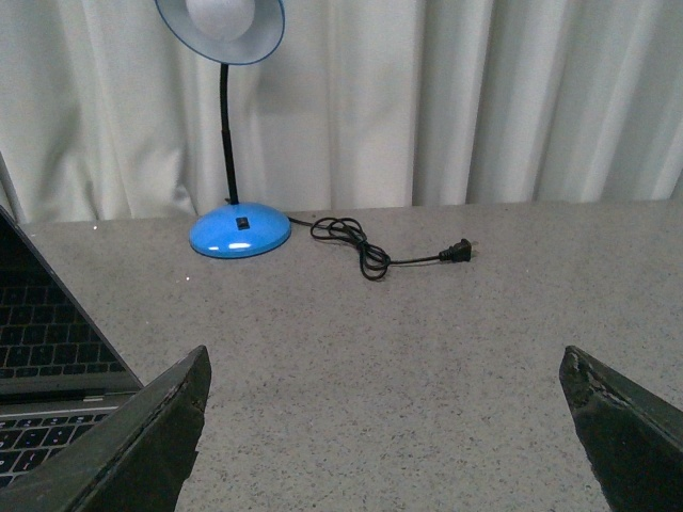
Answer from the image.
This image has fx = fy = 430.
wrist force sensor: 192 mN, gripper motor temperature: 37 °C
[request] At what distance from the camera does the surface at (628, 184) appear in m? Digits only.
[reply] 0.724
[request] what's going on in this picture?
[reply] a blue desk lamp with its black cord unplugged sits on a speckled grey surface in front of a pale curtain, with part of a laptop at the left and two dark gripper fingers in the foreground.
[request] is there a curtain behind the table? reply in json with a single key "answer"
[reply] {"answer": "yes"}
[request] Find which of the surface at (192, 19) and the blue desk lamp located at (237, 228) lies farther from the camera.
[reply] blue desk lamp located at (237, 228)
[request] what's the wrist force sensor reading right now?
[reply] the wrist force sensor reads 192 mN.
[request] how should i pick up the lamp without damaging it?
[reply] hold it by its sturdy base and keep clear of the bulb and the loose cord.
